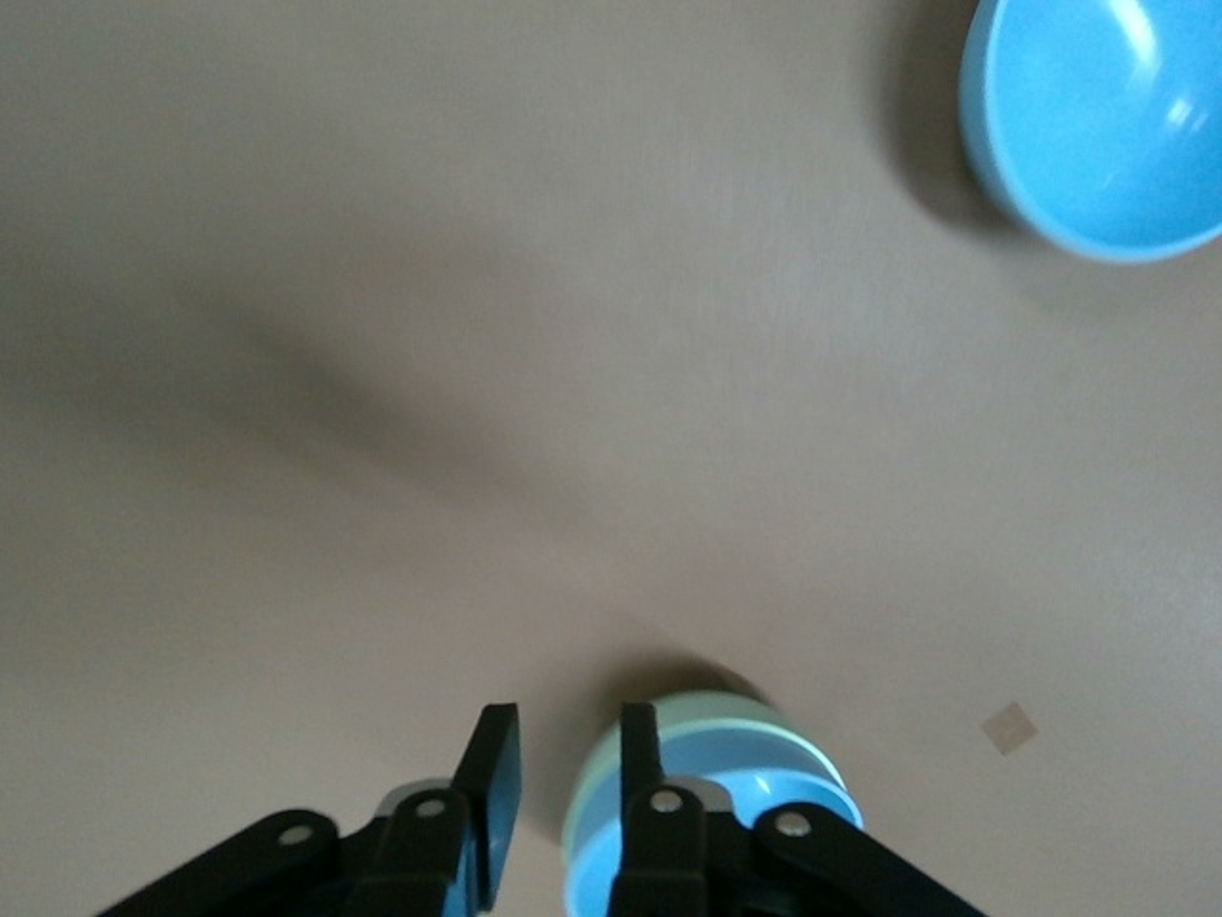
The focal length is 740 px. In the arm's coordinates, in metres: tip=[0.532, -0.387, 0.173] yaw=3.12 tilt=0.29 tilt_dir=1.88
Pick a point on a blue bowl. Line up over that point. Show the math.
Blue bowl: pixel (1089, 96)
Where the gripper would land: (552, 466)
Gap right in the image ≈ 0.222 m
Gap up in the image ≈ 0.147 m
Image right, in the arm's axes = (cos(yaw), sin(yaw)) = (cos(3.12), sin(3.12)) = (-1.000, 0.022)
Image up, in the arm's axes = (-sin(yaw), cos(yaw)) = (-0.022, -1.000)
Move = gap right × image right + gap up × image up = 0.222 × (-1.000, 0.022) + 0.147 × (-0.022, -1.000) = (-0.225, -0.142) m
New position = tip + move = (0.532, -0.387) + (-0.225, -0.142) = (0.307, -0.529) m
Distance to move = √((-0.225)² + (-0.142)²) = 0.266 m
Lined up already (within 0.02 m)? 0.266 ≥ 0.02, so no
